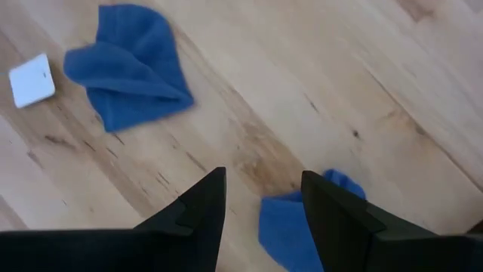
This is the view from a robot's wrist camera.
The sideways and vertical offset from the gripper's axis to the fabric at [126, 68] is 4.0 in left and 1.6 in up.
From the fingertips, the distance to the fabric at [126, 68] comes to 5.9 in.
